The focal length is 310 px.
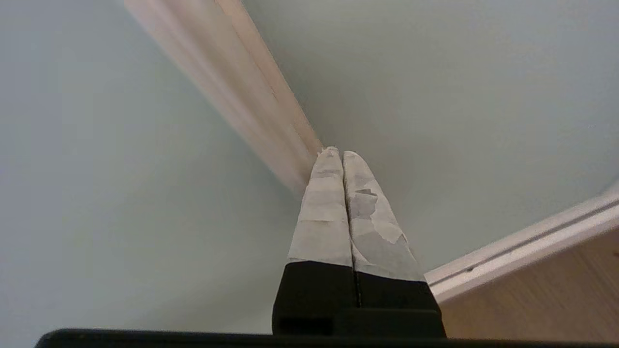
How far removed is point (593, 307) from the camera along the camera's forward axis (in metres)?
0.618

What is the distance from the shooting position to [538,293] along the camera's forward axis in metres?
0.648

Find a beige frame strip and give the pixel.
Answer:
(251, 82)

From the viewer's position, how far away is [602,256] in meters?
0.656

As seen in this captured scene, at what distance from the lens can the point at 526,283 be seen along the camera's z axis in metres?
0.663

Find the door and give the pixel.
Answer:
(435, 72)

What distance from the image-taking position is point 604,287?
63.0 cm

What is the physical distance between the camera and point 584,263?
0.662 metres
